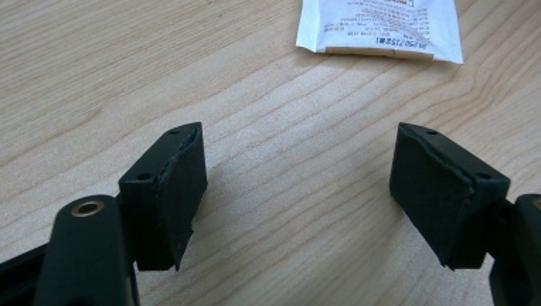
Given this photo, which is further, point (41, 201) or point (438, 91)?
point (438, 91)

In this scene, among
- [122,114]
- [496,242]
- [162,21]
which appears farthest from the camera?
[162,21]

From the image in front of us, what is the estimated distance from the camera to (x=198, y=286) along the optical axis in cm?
9.0

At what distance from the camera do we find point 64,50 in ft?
0.42

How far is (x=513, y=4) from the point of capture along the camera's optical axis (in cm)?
14.4

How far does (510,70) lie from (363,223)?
9.6 cm

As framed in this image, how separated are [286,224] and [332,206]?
0.02m

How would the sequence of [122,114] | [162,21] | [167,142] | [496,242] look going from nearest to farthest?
[496,242] < [167,142] < [122,114] < [162,21]

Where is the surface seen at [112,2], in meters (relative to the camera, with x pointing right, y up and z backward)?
(-0.073, 0.070, -0.142)

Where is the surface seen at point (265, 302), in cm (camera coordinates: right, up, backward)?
(-0.1, -4.3, -8.8)

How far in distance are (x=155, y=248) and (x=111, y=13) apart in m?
0.12

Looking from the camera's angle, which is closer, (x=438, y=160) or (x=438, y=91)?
(x=438, y=160)

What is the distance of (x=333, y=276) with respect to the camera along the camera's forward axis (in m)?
0.09

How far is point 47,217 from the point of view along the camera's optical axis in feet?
0.32

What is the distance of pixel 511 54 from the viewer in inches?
5.12

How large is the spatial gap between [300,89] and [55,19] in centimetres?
11.4

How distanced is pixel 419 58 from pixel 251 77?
0.07 meters

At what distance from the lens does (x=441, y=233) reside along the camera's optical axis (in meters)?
0.07

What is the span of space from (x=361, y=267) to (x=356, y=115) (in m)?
0.06

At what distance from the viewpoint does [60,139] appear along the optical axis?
111 mm

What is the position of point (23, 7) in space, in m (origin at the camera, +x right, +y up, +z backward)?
(-0.111, 0.065, -0.140)

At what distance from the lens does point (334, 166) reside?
10.7 centimetres

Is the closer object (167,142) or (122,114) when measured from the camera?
(167,142)
